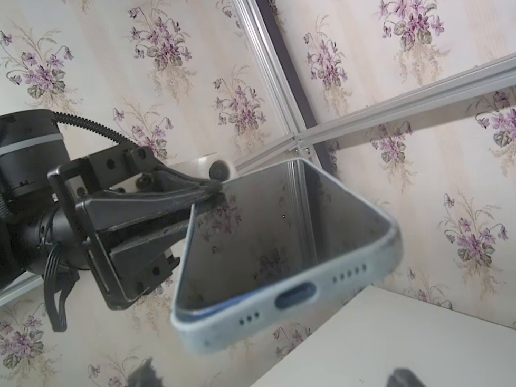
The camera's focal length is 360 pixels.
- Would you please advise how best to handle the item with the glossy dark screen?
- Hold it gently by its edges.
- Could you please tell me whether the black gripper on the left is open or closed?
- It is closed on the edge of the phone.
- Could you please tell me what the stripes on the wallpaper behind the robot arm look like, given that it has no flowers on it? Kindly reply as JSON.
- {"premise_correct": false, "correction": "The wallpaper does have flowers on it: bunches of purple blossoms on a pale background."}
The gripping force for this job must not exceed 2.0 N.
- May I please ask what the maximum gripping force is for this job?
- The maximum gripping force for this job is 2.0 N.
- How far does the hand have to reach forward to get level with the pale blue-grey phone case at 283,305? Answer in a sentence.
- Counting only the direction the gripper points, the pale blue-grey phone case at 283,305 is ahead of the jaw tips by 11 millimeters.
- Relative to the claw's center line in the wrist camera, how far up or down is the pale blue-grey phone case at 283,305? Answer in a sentence.
- Measured in the wrist cam image, the pale blue-grey phone case at 283,305's vertical distance from the end effector's aim line is 16 millimeters up.
